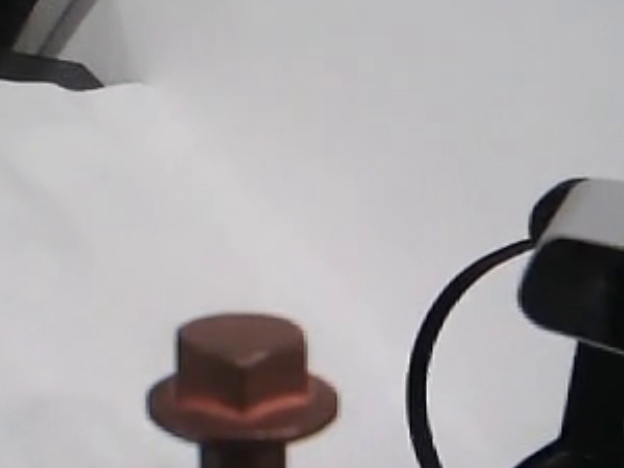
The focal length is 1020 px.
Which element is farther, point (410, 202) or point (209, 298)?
point (410, 202)

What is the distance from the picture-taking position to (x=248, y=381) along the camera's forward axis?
0.323ft

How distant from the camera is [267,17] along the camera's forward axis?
0.748 meters

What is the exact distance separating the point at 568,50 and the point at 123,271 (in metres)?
0.322

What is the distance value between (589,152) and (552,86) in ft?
0.160

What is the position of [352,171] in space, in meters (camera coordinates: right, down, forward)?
(0.028, -0.044, 0.731)

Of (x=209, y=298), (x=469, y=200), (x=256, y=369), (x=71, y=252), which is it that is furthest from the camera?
(x=469, y=200)

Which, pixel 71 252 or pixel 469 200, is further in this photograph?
pixel 469 200

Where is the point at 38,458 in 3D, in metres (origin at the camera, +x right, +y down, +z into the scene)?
(-0.102, 0.084, 0.374)

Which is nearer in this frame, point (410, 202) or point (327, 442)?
point (327, 442)

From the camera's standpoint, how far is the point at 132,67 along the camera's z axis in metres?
0.794

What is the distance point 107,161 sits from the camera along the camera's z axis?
650 mm

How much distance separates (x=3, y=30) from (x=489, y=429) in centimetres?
44.2

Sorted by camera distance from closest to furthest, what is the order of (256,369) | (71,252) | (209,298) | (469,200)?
(256,369) → (71,252) → (209,298) → (469,200)

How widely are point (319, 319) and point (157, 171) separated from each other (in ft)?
0.489

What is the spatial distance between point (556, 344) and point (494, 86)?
6.85 inches

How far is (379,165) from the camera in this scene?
0.723 meters

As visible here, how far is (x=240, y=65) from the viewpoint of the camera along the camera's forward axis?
759 millimetres

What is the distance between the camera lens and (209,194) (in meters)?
0.728

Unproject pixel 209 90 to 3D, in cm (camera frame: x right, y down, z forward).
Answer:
(-7.7, -10.7, 77.0)

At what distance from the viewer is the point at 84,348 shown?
1.491ft

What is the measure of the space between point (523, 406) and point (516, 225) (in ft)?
0.397

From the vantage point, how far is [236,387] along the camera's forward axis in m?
0.099
